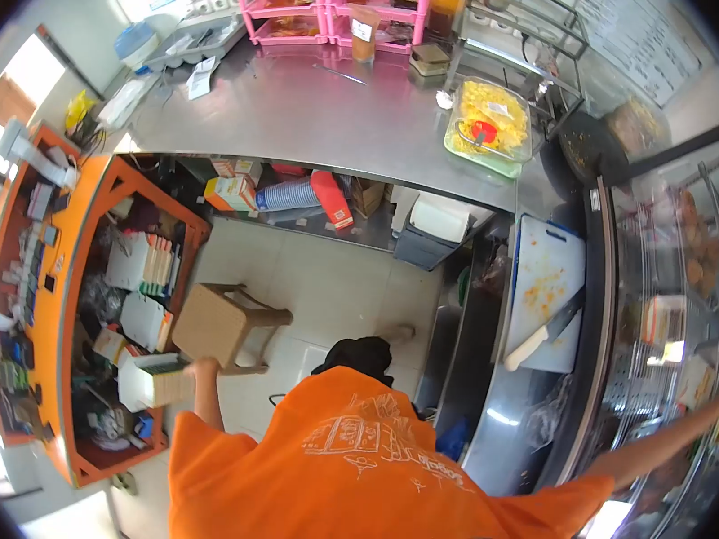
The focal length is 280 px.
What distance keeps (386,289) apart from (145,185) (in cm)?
126.2

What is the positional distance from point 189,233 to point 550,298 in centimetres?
162.7

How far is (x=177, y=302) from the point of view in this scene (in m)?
1.276

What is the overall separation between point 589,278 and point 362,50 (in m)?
0.905

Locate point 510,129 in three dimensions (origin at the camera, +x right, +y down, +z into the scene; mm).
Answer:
(400, -370, 579)

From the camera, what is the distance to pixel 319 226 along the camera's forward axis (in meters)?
1.387

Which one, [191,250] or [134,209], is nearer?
[134,209]

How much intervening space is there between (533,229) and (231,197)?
1.306 m

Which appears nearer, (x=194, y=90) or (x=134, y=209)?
(x=194, y=90)

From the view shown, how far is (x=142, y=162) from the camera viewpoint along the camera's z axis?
2.341 feet

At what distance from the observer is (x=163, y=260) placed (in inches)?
45.52

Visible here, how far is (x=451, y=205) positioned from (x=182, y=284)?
140.1cm

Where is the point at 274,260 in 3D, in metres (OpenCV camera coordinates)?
(-0.475, -0.049, 1.494)

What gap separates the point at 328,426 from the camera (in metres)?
0.242

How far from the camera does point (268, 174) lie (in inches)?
57.72

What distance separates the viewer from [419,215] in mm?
884

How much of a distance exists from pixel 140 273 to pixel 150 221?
0.278 meters

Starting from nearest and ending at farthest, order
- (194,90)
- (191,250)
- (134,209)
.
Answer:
1. (194,90)
2. (134,209)
3. (191,250)

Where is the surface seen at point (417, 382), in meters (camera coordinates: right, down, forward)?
(0.278, 0.543, 1.229)

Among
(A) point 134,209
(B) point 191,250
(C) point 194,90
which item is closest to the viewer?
(C) point 194,90

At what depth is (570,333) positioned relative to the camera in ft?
1.672

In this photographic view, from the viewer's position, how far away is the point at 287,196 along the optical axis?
1.307 metres
